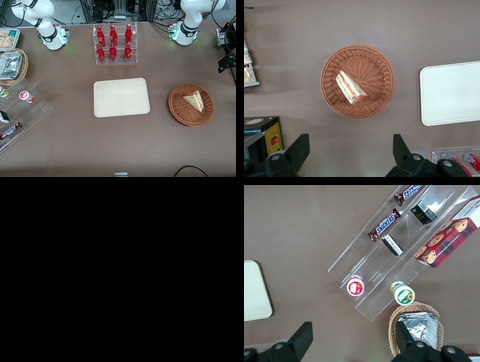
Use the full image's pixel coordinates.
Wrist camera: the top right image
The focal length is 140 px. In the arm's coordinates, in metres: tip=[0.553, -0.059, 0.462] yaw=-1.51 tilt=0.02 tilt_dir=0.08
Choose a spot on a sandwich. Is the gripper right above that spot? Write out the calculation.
Sandwich: pixel (350, 86)
Where the gripper would land: (359, 91)
Gap right in the picture ≈ -0.030 m
Gap up in the picture ≈ 0.015 m
Picture right, in the arm's axes = (cos(yaw), sin(yaw)) = (cos(-1.51), sin(-1.51)) = (0.061, -0.998)
Picture up, in the arm's axes = (-sin(yaw), cos(yaw)) = (0.998, 0.061)
Move = gap right × picture right + gap up × picture up = -0.030 × (0.061, -0.998) + 0.015 × (0.998, 0.061) = (0.013, 0.031) m
Goal = tip + move = (0.553, -0.059) + (0.013, 0.031) = (0.566, -0.028) m
Length of the move = √(0.013² + 0.031²) = 0.034 m
Lined up (within 0.02 m)? 0.034 ≥ 0.02, so no
